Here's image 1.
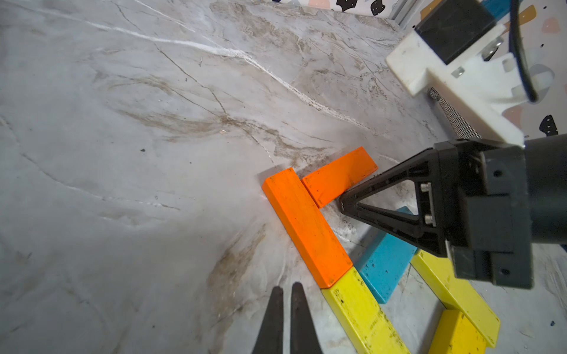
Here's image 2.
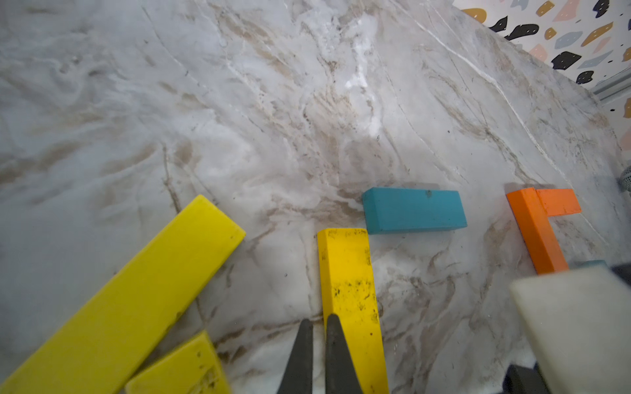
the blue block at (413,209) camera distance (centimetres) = 16.1
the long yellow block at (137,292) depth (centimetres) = 9.1
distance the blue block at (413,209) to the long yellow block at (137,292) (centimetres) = 16.4
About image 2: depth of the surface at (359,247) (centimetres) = 13.5
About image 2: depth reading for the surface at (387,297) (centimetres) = 15.0
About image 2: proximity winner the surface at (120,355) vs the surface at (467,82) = surface at (120,355)
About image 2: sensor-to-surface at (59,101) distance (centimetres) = 10.9
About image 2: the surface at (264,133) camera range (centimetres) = 14.7
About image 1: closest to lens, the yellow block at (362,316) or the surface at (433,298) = yellow block at (362,316)
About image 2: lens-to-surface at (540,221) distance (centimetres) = 22.6
